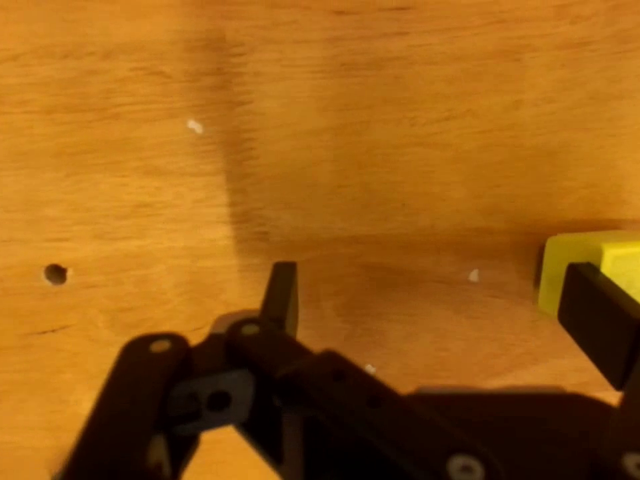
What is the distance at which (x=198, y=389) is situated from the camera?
111mm

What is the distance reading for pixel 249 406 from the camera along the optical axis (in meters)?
0.117

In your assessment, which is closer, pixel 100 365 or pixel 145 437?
pixel 145 437

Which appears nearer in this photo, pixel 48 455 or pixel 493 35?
pixel 493 35

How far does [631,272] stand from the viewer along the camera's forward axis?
152 mm

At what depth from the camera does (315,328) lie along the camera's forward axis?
19.9 cm

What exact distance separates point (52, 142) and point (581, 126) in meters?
0.188

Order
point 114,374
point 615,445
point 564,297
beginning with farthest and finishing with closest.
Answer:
point 564,297
point 114,374
point 615,445

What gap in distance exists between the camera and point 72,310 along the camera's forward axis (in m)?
0.205

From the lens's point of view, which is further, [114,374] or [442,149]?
[442,149]

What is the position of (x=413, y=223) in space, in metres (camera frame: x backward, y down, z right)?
(-0.181, -0.006, 0.035)

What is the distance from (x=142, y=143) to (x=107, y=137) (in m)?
0.012

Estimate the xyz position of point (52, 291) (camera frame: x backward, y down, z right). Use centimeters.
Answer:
(-20.3, 2.1, -10.7)

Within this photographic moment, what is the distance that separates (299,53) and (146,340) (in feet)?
0.354

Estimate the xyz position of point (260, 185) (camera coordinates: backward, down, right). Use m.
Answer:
(-0.182, -0.020, -0.022)

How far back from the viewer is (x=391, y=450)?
0.071 m

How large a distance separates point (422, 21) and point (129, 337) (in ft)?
0.542

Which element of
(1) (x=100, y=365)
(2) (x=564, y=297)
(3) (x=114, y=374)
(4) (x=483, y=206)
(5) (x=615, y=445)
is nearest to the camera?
(5) (x=615, y=445)

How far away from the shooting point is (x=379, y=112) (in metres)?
0.170

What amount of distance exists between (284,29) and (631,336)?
139 millimetres

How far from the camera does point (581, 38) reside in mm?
157

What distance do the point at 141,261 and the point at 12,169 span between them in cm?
5.6

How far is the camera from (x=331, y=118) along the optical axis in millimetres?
172
